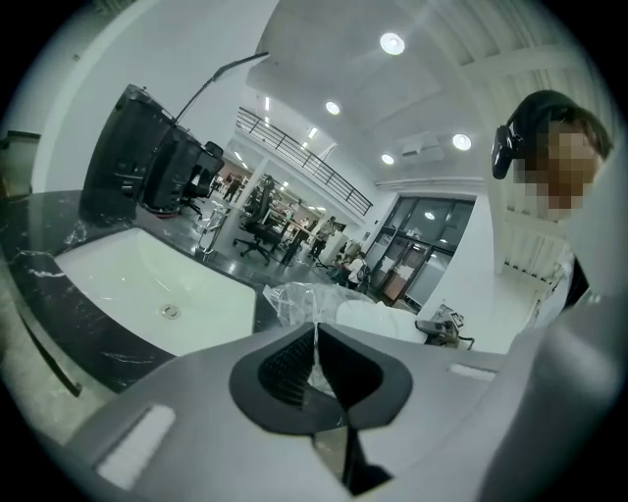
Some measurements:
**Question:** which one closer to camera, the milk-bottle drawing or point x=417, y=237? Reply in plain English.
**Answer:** I can't spot any milk-bottle drawing.

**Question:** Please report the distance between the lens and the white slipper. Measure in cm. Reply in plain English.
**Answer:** There isn't a white slipper in this view.

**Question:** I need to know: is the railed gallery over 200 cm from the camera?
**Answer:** Yes

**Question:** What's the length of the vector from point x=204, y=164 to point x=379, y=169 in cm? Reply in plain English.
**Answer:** That's roughly 706 cm.

